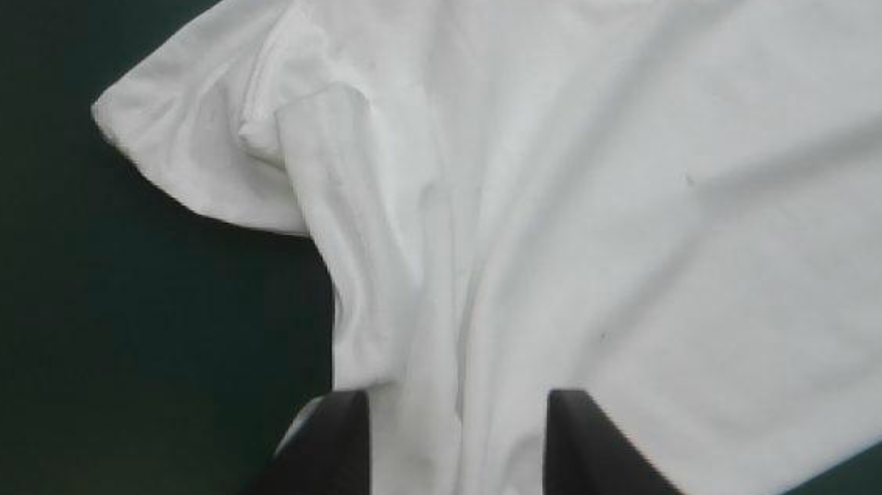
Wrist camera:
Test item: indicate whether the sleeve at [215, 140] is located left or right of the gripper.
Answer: left
